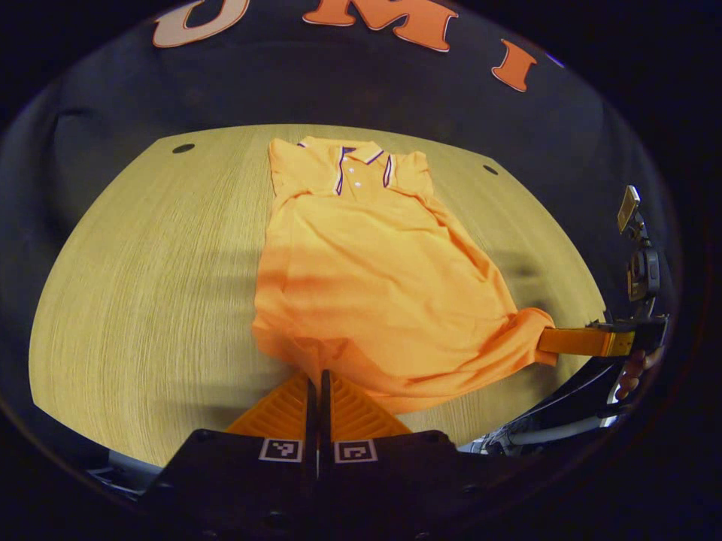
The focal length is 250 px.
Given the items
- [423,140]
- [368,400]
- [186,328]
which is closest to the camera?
[368,400]

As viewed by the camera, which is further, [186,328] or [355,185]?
[355,185]

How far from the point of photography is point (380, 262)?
0.278 metres

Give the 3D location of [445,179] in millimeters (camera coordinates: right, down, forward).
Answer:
(186, -216, 455)

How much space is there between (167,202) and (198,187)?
0.204 feet

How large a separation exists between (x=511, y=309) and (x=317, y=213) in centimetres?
29.5

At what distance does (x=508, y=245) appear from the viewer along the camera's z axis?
36.1cm

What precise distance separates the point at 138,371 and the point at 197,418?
3.38 inches

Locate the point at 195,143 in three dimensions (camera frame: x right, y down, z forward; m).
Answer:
(-0.390, -0.374, 0.414)

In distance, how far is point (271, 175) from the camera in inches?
14.20

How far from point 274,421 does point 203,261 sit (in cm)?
23.2

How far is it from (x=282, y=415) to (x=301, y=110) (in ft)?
2.174

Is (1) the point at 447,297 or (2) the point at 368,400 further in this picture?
(1) the point at 447,297

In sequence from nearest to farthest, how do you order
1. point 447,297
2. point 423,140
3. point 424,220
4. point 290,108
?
point 447,297
point 424,220
point 290,108
point 423,140

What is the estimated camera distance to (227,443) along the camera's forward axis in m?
0.055

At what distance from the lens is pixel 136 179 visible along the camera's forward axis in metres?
0.306

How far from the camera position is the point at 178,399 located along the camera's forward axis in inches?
5.64

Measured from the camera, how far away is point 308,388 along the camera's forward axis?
0.122 metres

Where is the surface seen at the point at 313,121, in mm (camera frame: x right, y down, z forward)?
(-101, -444, 507)

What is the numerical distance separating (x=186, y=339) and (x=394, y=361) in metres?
0.204

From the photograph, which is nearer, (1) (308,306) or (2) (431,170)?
(1) (308,306)

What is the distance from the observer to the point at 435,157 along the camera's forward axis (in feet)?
1.743

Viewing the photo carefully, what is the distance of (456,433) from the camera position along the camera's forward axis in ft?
0.572
